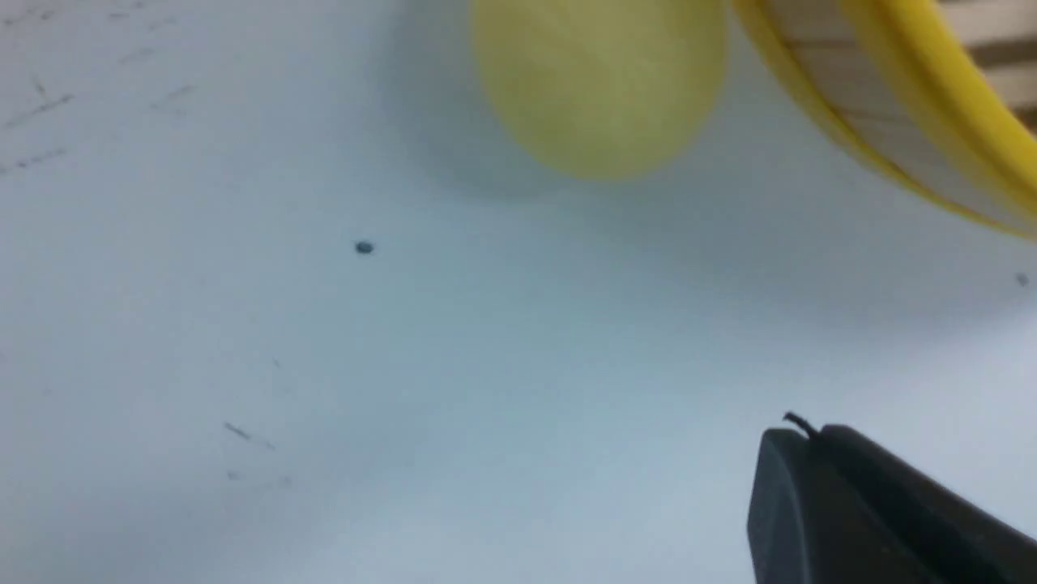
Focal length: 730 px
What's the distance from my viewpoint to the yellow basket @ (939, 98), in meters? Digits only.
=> 0.126
